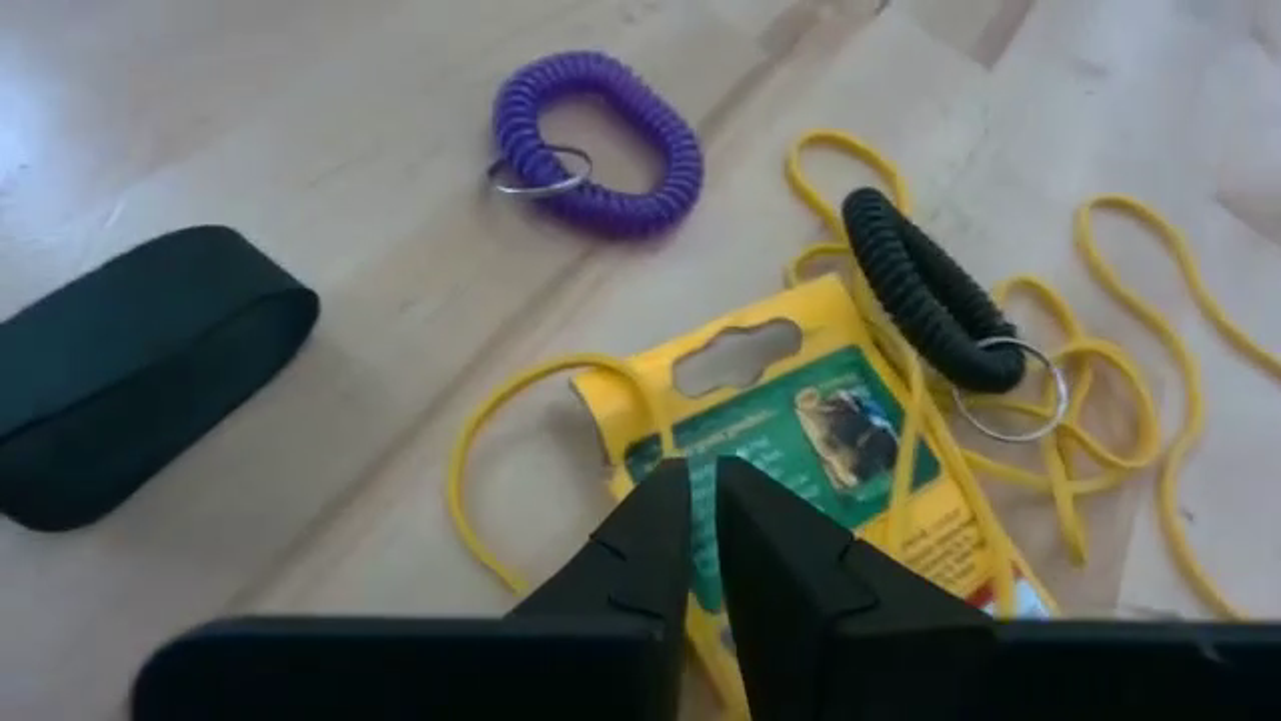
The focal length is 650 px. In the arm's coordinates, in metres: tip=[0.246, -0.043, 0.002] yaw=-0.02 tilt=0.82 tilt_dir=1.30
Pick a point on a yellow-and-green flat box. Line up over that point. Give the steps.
Yellow-and-green flat box: at (821, 451)
Spot straight below the gripper: (671, 506)
Gap right in the picture ≈ 0.028 m
Gap up in the picture ≈ 0.010 m
Picture right, in the arm's axes = (cos(yaw), sin(yaw)) = (cos(-0.02), sin(-0.02)) = (1.000, -0.020)
Picture up, in the arm's axes = (-sin(yaw), cos(yaw)) = (0.020, 1.000)
Move = gap right * picture right + gap up * picture up = 0.028 * (1.000, -0.020) + 0.010 * (0.020, 1.000) = (0.028, 0.009) m
New position = tip + move = (0.246, -0.043) + (0.028, 0.009) = (0.274, -0.034) m
Length of the move = sqrt(0.028^2 + 0.009^2) = 0.029 m
Lined up before moving (within 0.02 m)? 0.029 >= 0.02, so no
